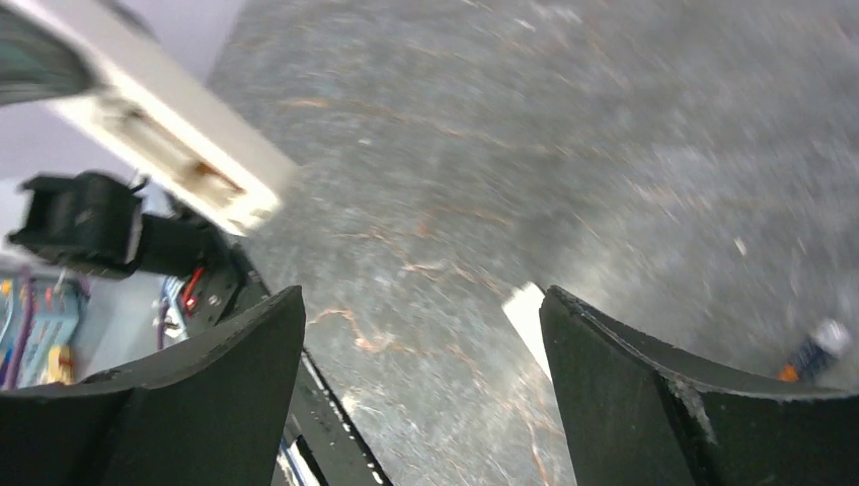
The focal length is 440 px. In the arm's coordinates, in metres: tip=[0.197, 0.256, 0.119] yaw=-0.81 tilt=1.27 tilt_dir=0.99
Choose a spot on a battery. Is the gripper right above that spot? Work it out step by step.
Battery: pixel (825, 346)
Spot straight below the gripper: (546, 325)
Gap right in the picture ≈ 0.110 m
Gap up in the picture ≈ -0.016 m
Picture right, in the arm's axes = (cos(yaw), sin(yaw)) = (cos(-0.81), sin(-0.81)) = (0.689, -0.724)
Picture up, in the arm's axes = (-sin(yaw), cos(yaw)) = (0.724, 0.689)
Move = gap right * picture right + gap up * picture up = 0.110 * (0.689, -0.724) + (-0.016) * (0.724, 0.689) = (0.064, -0.091) m
New position = tip + move = (0.197, 0.256) + (0.064, -0.091) = (0.261, 0.165) m
Distance to move = sqrt(0.064^2 + (-0.091)^2) = 0.111 m
Lined up (within 0.02 m)? 0.111 >= 0.02, so no
